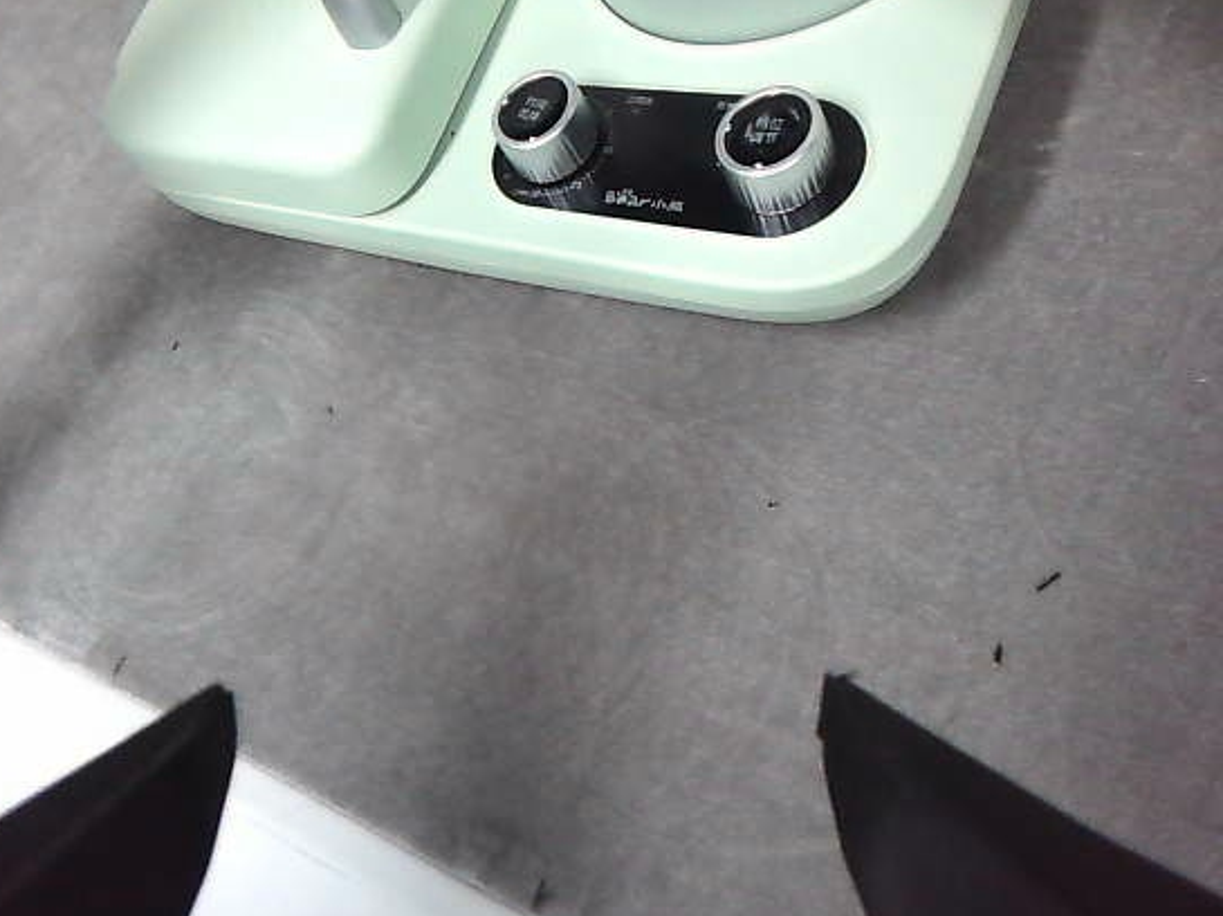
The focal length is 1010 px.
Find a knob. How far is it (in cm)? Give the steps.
Position in the image: (770, 138)
Opposite edges: (749, 95), (804, 206)
Span in the image = √((804 - 749)² + (206 - 95)²) = 124 px
Real span ≈ 3.8 cm
Distance = focal length × real span / span in the image = 1010 × 3.8 / 124 = 31.0 cm
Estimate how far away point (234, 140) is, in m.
0.393
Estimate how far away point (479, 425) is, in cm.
40.6
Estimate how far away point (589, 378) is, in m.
0.392
